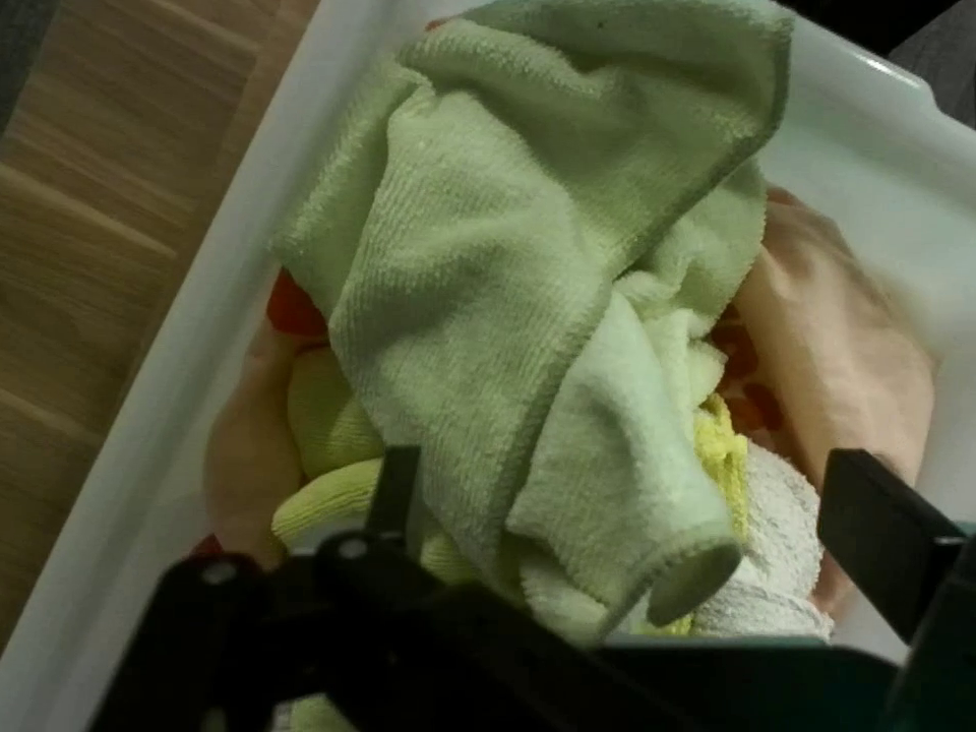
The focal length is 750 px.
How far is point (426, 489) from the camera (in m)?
0.219
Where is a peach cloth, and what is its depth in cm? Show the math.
Position in the image: (828, 384)
Opposite edges: (730, 311), (933, 392)
Size in the image = √((933 - 730)² + (392 - 311)²) = 219 px
Actual size ≈ 7.4 cm
Distance = focal length · actual size / size in the image = 750 · 7.4 / 219 = 25.3 cm
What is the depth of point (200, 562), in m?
0.107
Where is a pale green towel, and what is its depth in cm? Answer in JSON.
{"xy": [547, 130], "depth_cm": 24.0}
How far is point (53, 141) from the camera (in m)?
0.579
